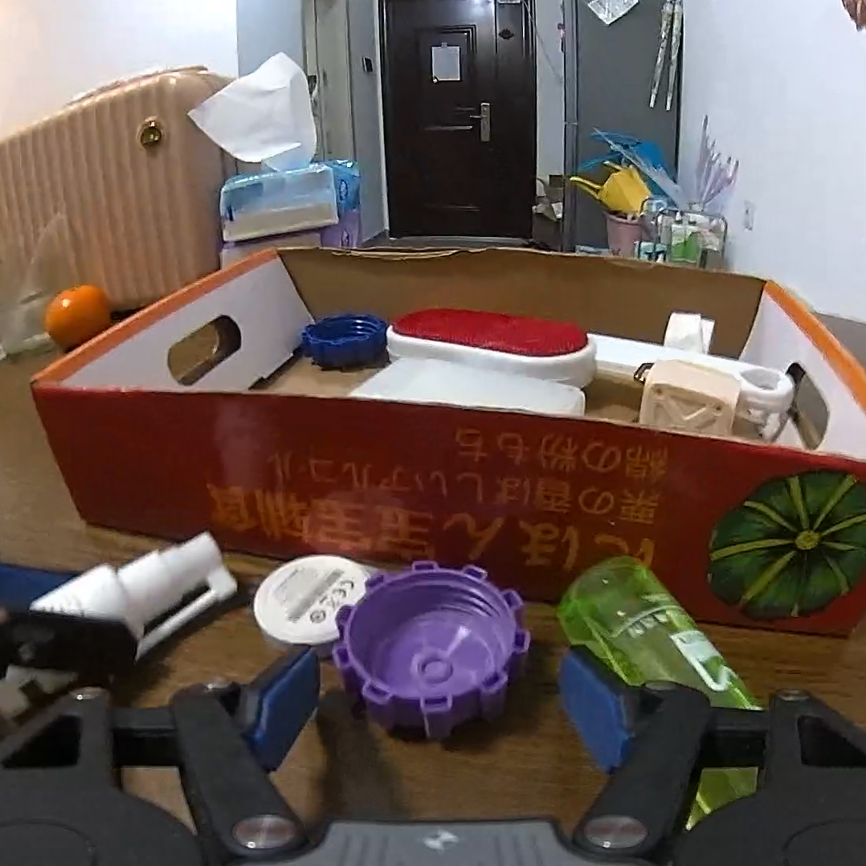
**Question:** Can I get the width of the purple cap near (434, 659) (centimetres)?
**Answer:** 5.2 cm

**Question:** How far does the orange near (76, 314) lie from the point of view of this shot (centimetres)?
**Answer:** 43.1 cm

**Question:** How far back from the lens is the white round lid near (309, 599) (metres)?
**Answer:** 0.186 m

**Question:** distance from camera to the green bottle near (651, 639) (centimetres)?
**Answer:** 14.2 cm

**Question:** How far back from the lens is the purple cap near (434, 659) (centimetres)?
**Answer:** 16.2 cm

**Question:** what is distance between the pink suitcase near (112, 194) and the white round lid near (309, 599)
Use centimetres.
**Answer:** 47.7 cm

